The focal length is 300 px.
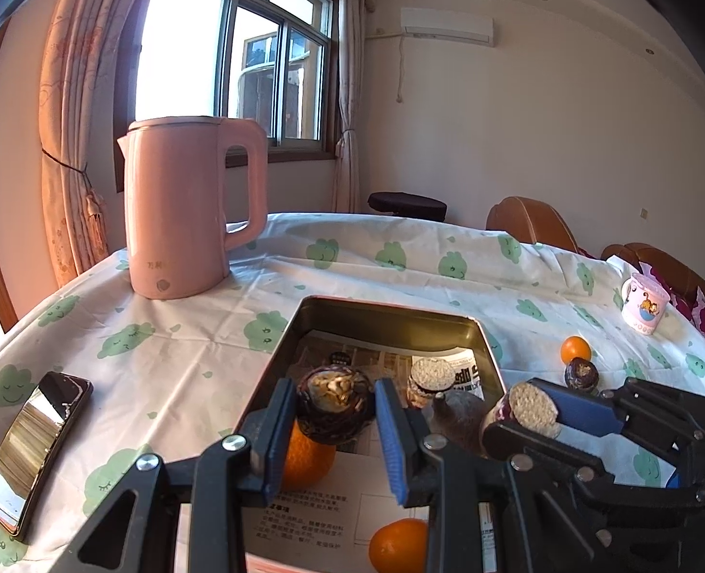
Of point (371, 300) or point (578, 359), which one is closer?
point (578, 359)

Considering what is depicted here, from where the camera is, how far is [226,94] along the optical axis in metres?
1.118

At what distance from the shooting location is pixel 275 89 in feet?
4.889

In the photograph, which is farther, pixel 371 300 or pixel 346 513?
pixel 371 300

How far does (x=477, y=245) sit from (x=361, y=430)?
394 millimetres

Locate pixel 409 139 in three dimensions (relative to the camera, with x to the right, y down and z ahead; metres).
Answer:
(0.502, -1.273, 2.277)

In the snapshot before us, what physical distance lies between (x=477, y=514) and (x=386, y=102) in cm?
273.3

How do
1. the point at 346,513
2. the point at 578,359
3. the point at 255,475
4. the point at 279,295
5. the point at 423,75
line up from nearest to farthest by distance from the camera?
1. the point at 255,475
2. the point at 346,513
3. the point at 578,359
4. the point at 279,295
5. the point at 423,75

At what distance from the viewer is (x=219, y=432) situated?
0.159 meters

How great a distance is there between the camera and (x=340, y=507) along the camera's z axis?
0.125 metres

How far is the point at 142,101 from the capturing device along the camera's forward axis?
2.458ft

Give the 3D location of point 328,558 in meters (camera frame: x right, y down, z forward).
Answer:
(-0.009, 0.131, 0.096)

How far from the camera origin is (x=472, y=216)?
7.749ft

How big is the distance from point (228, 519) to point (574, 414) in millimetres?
144

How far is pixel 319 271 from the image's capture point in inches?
14.76

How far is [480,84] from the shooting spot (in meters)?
1.864

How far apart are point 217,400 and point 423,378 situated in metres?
0.145

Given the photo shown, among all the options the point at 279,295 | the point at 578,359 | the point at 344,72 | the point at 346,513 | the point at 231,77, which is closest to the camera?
the point at 346,513

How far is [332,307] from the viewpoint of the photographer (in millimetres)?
245

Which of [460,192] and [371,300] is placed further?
[460,192]

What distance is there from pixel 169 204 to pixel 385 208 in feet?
6.256

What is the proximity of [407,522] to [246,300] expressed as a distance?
27.0 centimetres

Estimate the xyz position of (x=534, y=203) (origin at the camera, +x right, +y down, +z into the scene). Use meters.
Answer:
(0.993, -0.470, 1.337)
